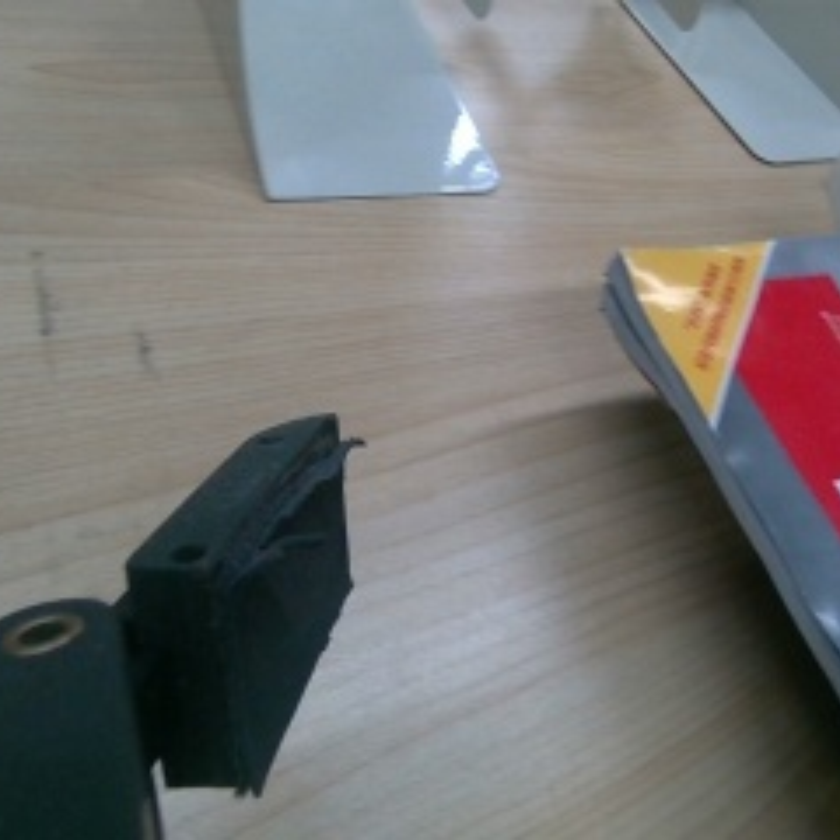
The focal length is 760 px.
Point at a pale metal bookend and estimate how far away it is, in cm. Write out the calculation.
Position in the image: (365, 131)
Edges: (245, 101), (451, 93)
Size in the image = sqrt((451 - 245)^2 + (101 - 93)^2) = 206 px
True size ≈ 7.9 cm
Distance = focal length * true size / size in the image = 760 * 7.9 / 206 = 29.1 cm
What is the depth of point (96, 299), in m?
0.200
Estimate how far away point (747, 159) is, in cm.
34.1
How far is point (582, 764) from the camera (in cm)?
17.2
